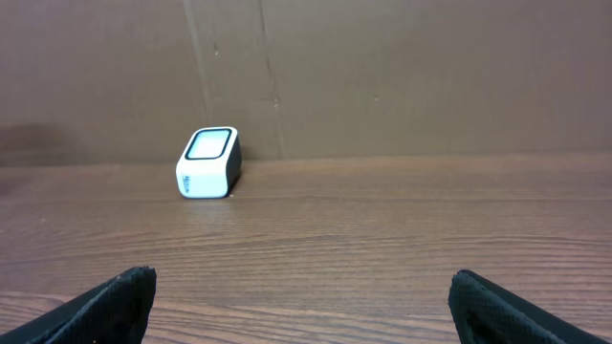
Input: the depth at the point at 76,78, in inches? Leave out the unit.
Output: 26.1
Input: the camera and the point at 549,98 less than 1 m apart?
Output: yes
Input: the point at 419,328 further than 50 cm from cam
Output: no
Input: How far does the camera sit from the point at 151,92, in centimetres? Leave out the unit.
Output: 64.3
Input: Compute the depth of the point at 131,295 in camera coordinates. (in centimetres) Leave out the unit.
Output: 8.4
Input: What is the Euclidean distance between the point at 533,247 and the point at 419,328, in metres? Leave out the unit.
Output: 0.181
